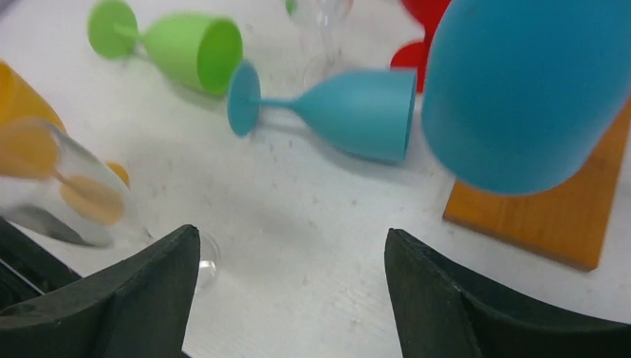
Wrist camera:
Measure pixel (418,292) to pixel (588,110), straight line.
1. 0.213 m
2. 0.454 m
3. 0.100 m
3
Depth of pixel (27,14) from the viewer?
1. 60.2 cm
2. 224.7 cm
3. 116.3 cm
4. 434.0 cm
1
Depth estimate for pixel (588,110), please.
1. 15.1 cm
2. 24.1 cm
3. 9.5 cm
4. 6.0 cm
1
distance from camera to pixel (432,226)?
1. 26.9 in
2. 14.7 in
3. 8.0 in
2
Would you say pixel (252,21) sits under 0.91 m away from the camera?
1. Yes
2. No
1
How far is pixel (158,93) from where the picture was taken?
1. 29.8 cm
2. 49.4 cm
2
